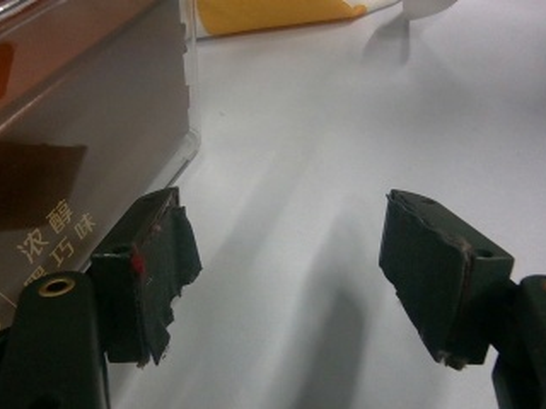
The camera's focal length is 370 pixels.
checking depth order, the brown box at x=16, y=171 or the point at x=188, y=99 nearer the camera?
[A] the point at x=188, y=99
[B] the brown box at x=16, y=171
[B] the brown box at x=16, y=171
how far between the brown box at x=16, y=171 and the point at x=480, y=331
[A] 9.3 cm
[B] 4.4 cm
[A] 9.3 cm
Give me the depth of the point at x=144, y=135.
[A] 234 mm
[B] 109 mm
[B] 109 mm
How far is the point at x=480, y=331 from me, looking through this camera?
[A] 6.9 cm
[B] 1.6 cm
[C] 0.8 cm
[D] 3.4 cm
[A] 6.9 cm
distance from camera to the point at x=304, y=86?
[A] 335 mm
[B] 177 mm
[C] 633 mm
[B] 177 mm
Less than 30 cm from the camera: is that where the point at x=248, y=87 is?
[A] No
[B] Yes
[B] Yes
